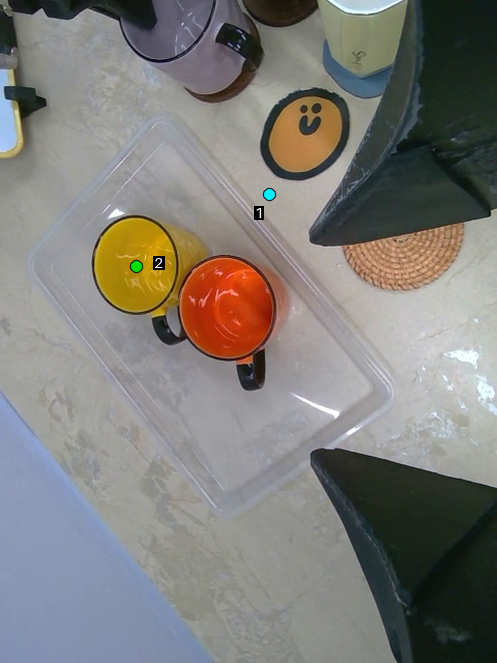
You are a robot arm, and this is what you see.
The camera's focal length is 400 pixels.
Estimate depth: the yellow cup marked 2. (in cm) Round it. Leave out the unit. 42
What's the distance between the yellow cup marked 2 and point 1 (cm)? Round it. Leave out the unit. 16
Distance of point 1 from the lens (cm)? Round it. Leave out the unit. 41
